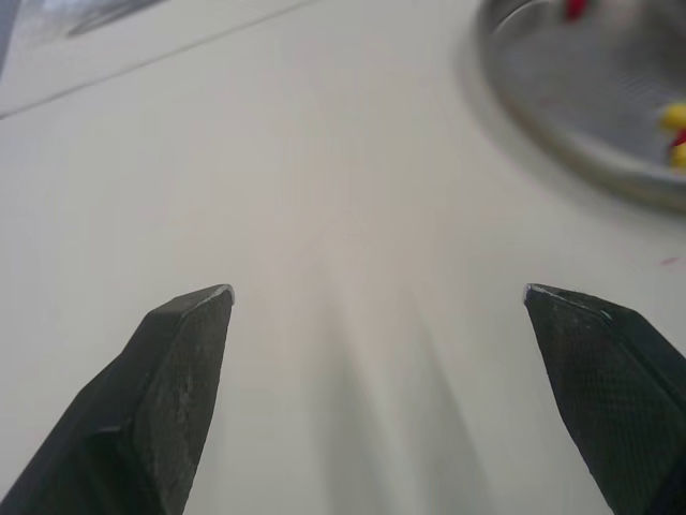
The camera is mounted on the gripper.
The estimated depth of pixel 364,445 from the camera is 14cm.
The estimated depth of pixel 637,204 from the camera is 16cm.
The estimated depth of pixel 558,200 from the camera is 17cm.
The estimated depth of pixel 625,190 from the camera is 16cm.
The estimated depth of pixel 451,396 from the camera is 14cm.
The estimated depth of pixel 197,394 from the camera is 8cm.
